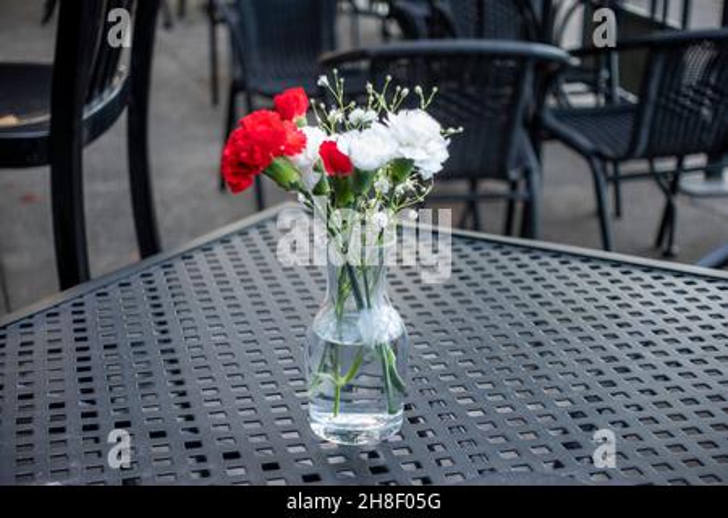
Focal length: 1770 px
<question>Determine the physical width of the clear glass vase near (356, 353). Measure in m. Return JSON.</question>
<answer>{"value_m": 0.08}</answer>
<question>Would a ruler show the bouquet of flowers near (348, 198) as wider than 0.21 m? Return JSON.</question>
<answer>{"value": false}</answer>
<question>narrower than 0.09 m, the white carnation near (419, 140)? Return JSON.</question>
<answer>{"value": true}</answer>
